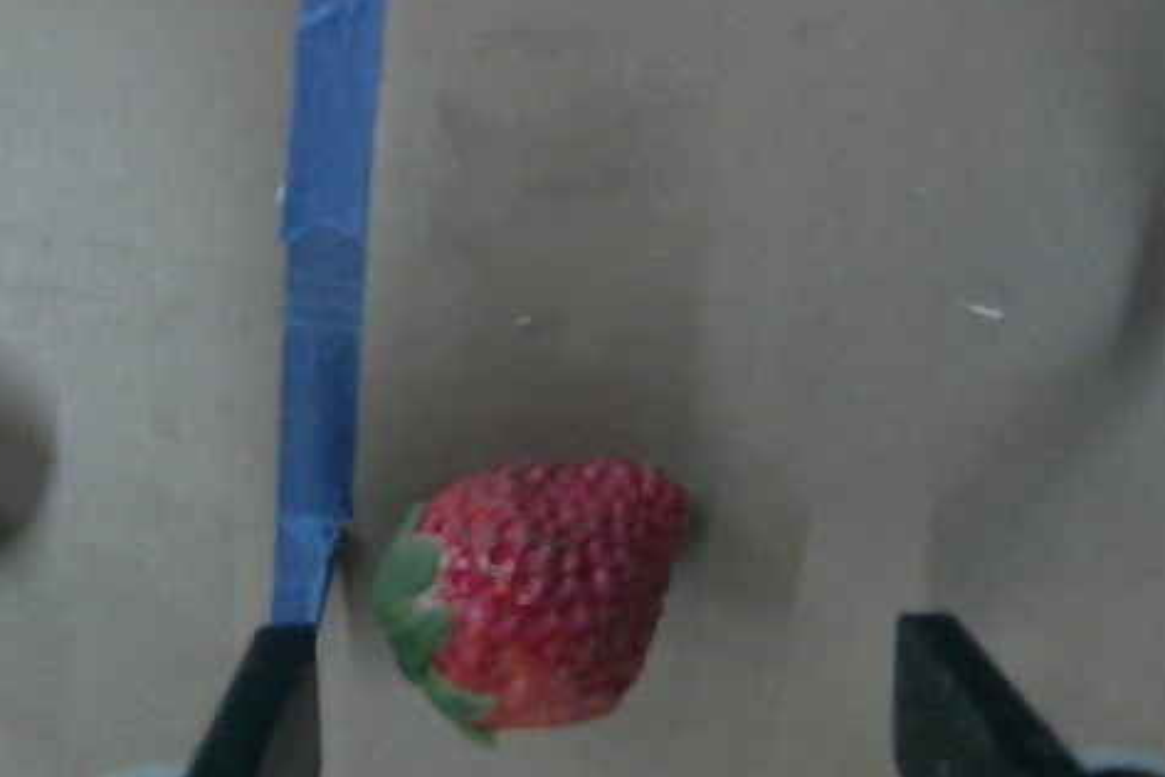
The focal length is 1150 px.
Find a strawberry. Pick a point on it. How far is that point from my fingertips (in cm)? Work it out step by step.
Where the fingertips would meet: pixel (601, 663), depth ≈ 16.0 cm
Strawberry: pixel (524, 580), depth ≈ 12.9 cm
Forward = object depth - fingertip depth = 12.9 - 16.0 = -3.1 cm
Right of the fingertips ≈ -1.1 cm
Down from the fingertips ≈ -2.1 cm
Distance = sqrt(forward^2 + right^2 + down^2) = sqrt((-3.1)^2 + (-1.1)^2 + (-2.1)^2) = 3.9 cm
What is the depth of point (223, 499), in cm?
15.3
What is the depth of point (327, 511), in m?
0.15
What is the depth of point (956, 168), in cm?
14.4
